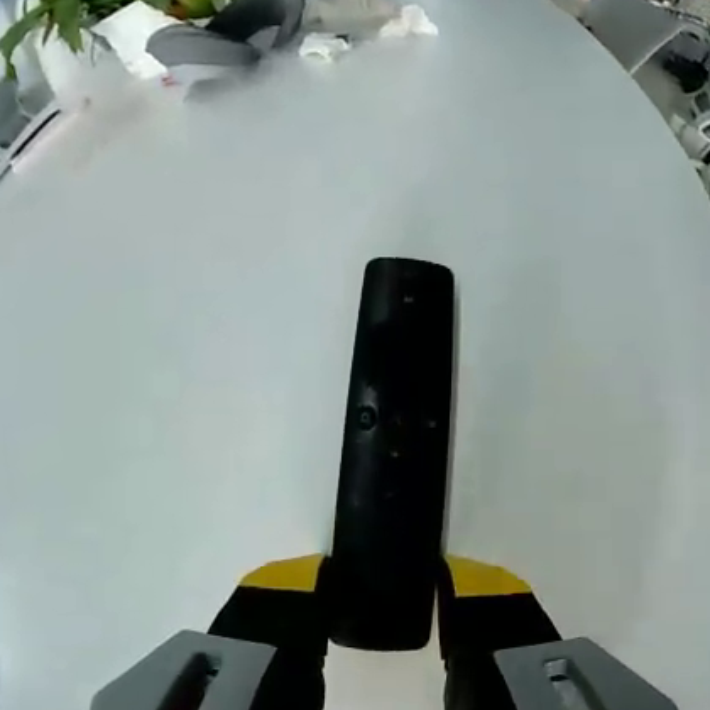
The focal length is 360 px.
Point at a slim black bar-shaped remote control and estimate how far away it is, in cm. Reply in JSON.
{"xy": [381, 570], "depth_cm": 10.6}
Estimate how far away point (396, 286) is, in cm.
13.5
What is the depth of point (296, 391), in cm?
14.2
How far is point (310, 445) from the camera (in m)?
0.14
